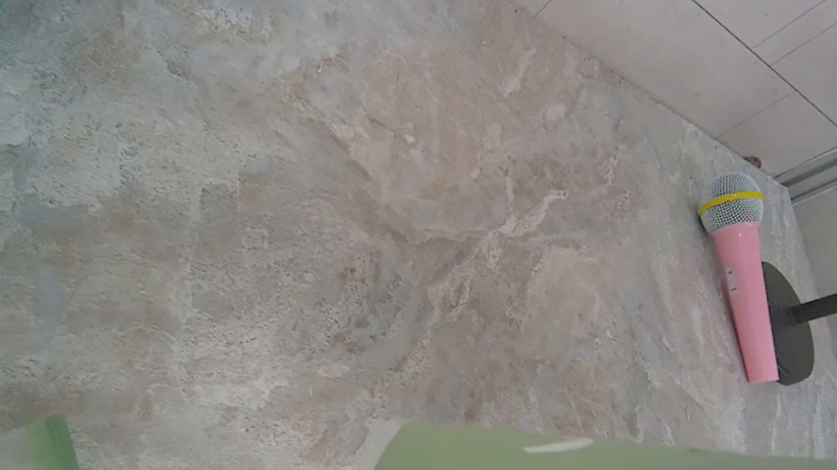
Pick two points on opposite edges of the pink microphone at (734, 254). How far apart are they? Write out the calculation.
Actual size: about 16.5 cm
Opposite edges: (728, 175), (745, 373)
Apparent size = sqrt((745 - 728)^2 + (373 - 175)^2) = 199 px
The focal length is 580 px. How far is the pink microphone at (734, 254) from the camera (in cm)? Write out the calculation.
Distance = focal length * actual size / apparent size = 580 * 16.5 / 199 = 48.1 cm
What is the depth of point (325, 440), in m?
0.26
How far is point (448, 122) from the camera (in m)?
0.38
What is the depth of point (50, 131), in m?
0.23
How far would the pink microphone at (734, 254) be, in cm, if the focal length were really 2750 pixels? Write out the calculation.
Distance = focal length * actual size / apparent size = 2750 * 16.5 / 199 = 228.0 cm
